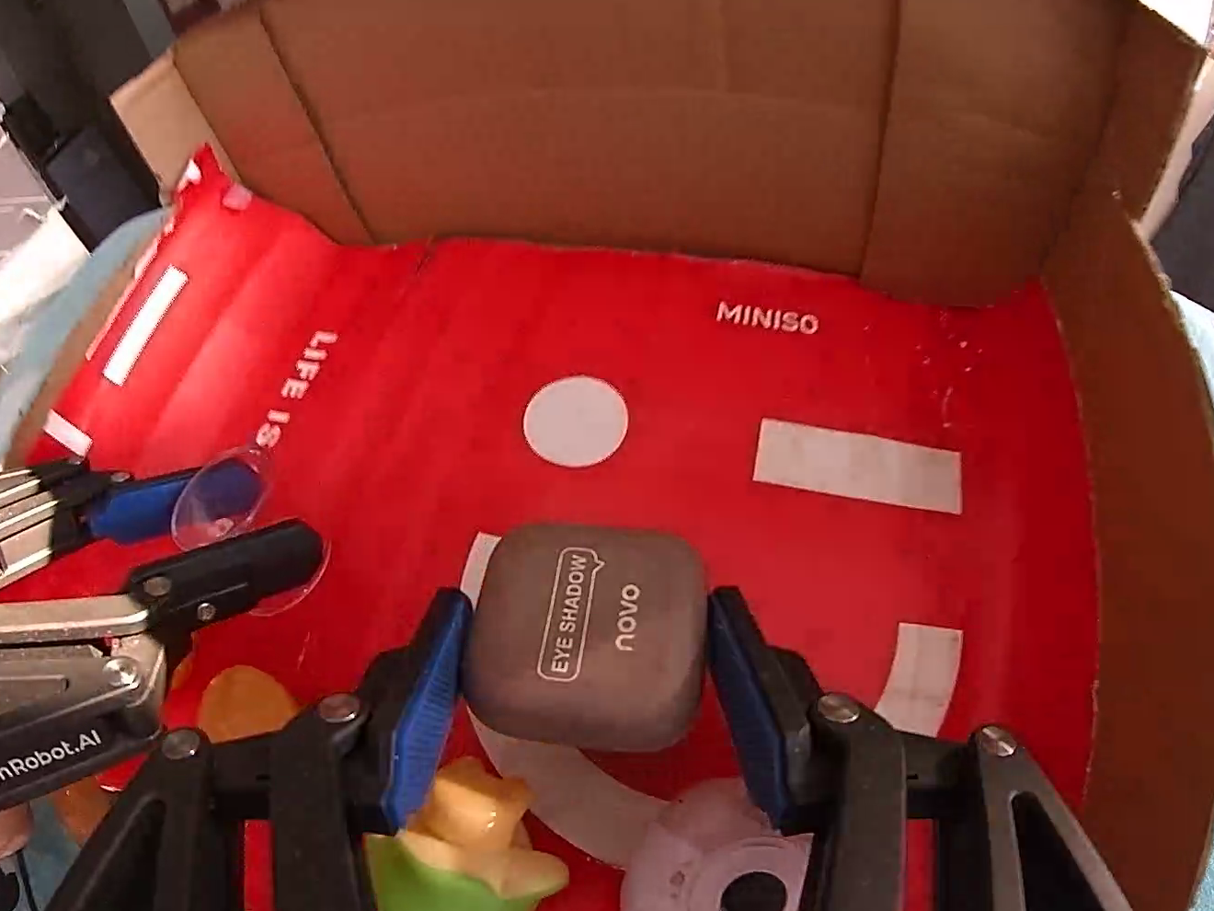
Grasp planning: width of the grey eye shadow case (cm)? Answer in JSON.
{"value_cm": 4.7}
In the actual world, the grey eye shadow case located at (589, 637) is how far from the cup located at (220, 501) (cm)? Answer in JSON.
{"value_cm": 11.0}
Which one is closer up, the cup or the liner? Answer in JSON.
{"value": "cup"}
